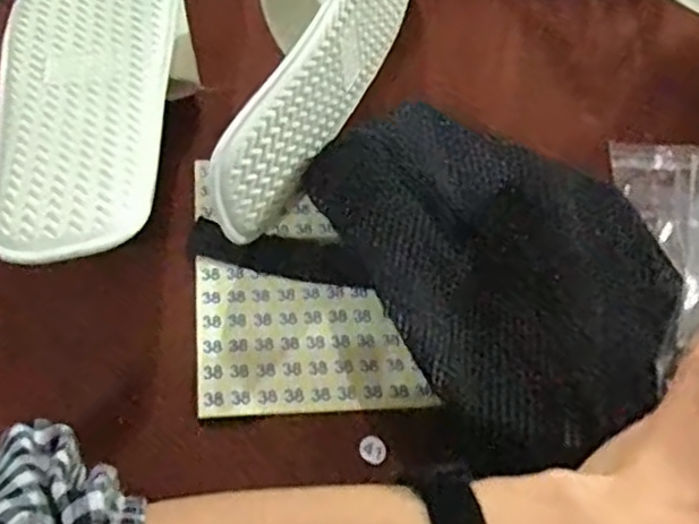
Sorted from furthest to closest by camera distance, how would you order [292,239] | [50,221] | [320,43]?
[292,239], [320,43], [50,221]

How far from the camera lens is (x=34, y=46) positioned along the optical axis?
413mm

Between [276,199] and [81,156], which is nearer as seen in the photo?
[81,156]

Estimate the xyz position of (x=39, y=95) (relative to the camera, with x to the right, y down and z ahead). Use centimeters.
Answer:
(-17.6, -9.4, 38.6)

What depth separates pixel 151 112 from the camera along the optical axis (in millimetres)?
396

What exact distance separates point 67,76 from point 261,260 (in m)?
0.157

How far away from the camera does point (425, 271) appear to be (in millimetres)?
416

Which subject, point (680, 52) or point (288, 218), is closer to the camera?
point (288, 218)

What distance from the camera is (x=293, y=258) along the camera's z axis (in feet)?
1.402

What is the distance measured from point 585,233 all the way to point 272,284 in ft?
0.560

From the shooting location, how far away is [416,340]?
41.2 cm

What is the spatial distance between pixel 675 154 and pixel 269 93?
271 mm

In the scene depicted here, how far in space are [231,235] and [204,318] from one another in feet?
0.157

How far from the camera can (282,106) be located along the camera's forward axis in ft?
1.236

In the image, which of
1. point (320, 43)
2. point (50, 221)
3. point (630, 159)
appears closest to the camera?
point (50, 221)

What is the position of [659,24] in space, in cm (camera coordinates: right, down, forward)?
(21.5, -16.7, 52.0)

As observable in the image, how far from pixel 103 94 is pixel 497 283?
0.803ft

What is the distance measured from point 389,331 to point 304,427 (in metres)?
0.071

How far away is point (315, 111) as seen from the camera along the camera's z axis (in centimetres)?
41.1

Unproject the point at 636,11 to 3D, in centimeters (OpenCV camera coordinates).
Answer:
(20.2, -17.9, 52.6)

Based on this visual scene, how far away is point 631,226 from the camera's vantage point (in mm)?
395

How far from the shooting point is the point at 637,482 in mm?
302

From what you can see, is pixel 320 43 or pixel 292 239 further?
pixel 292 239
